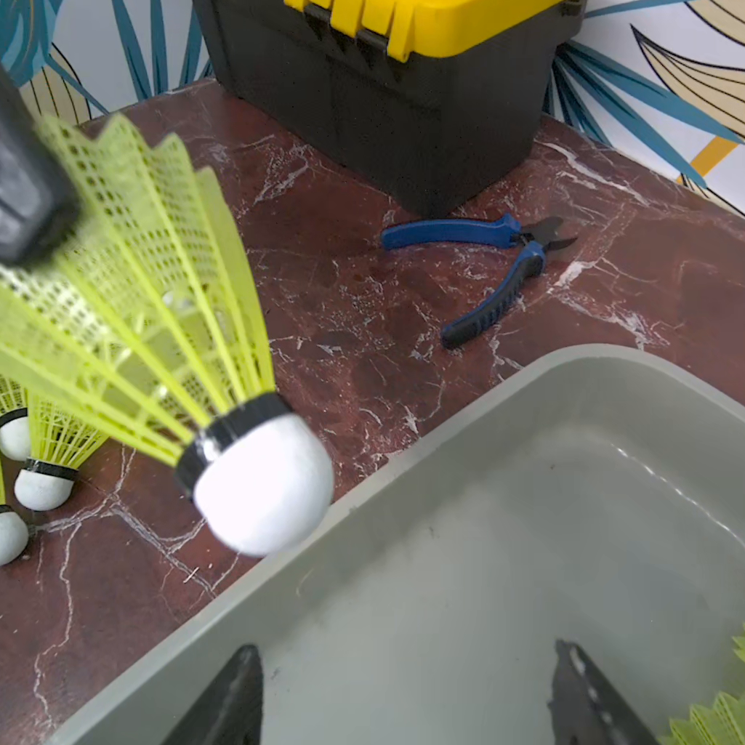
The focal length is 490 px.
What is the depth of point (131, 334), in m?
0.090
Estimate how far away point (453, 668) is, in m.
0.232
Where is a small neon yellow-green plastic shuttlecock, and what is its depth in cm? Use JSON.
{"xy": [129, 330], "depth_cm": 9.0}
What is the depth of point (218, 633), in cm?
19.2
